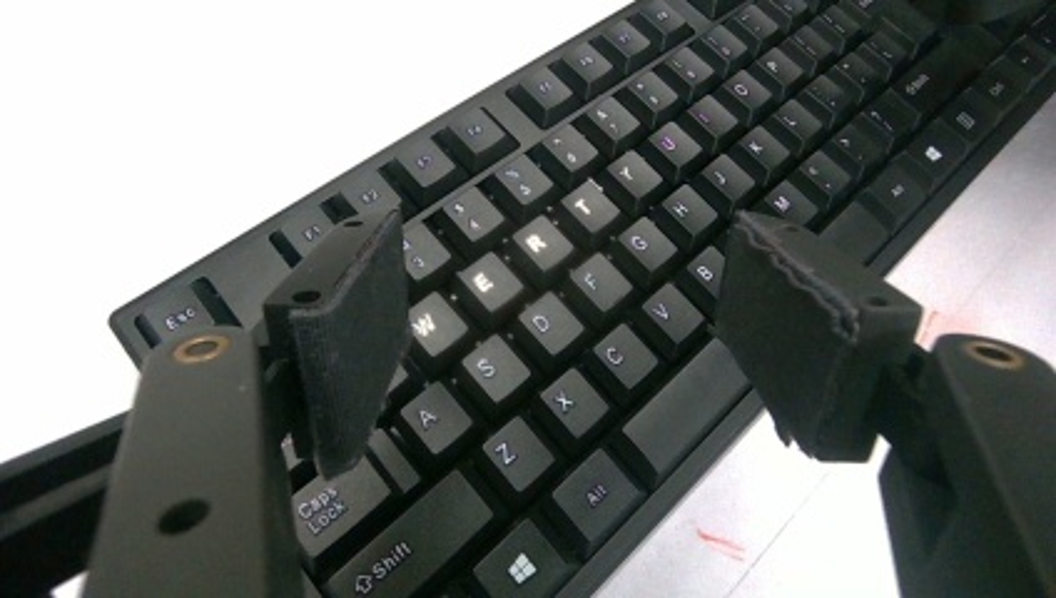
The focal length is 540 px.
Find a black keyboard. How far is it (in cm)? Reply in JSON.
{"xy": [820, 113], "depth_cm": 18.3}
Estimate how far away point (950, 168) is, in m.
0.181
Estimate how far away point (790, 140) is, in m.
0.177
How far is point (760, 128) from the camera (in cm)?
17.5
